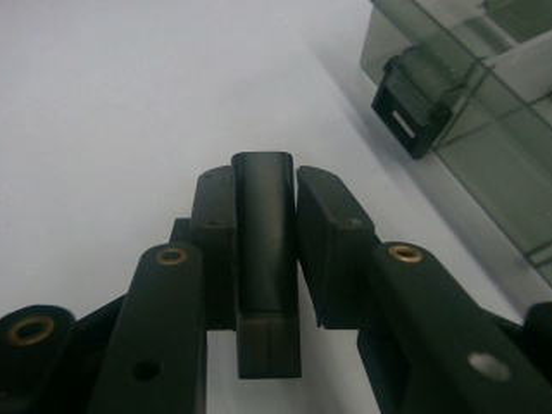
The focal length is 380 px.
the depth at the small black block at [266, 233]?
0.099 meters
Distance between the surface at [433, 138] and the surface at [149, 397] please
0.116 meters
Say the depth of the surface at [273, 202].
0.103 meters
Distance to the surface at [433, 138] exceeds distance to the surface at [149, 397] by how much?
0.083 meters
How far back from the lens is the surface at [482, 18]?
0.167 meters
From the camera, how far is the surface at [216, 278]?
0.081 meters
